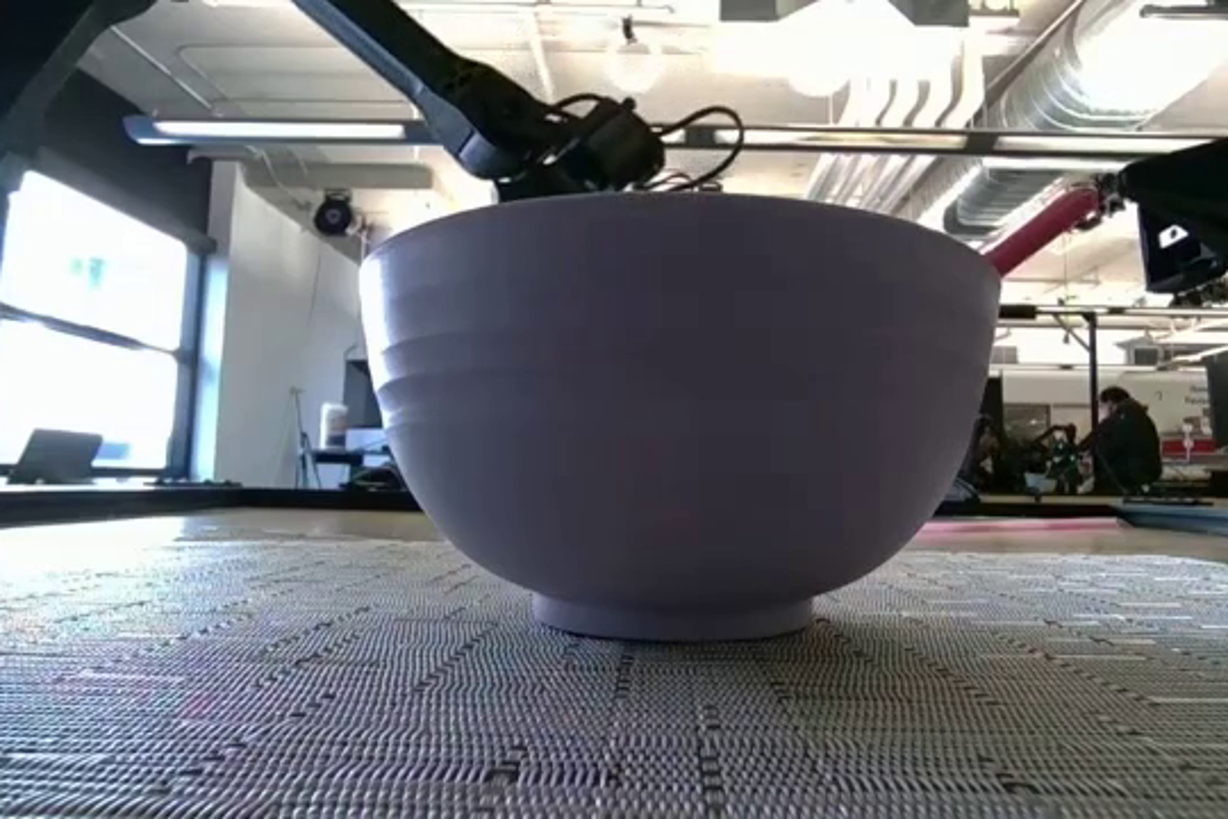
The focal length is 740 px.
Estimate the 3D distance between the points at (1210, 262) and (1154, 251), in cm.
3.1
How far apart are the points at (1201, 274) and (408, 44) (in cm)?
52.9
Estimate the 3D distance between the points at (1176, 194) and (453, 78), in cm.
46.2
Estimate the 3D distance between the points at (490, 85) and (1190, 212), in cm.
45.3
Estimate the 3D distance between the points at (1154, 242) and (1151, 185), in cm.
11.3
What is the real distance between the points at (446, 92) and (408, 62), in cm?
3.2
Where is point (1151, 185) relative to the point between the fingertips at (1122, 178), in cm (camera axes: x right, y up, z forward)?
0.9, -0.5, -0.7
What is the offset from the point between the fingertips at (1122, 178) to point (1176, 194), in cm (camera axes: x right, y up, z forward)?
1.9, -1.1, -1.0
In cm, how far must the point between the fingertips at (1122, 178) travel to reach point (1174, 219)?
3.6
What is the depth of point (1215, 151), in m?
0.339
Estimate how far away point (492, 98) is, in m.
0.549
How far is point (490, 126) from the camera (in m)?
0.547
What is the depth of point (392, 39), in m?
0.528
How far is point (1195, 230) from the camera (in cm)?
36.3
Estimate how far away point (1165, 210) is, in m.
0.355
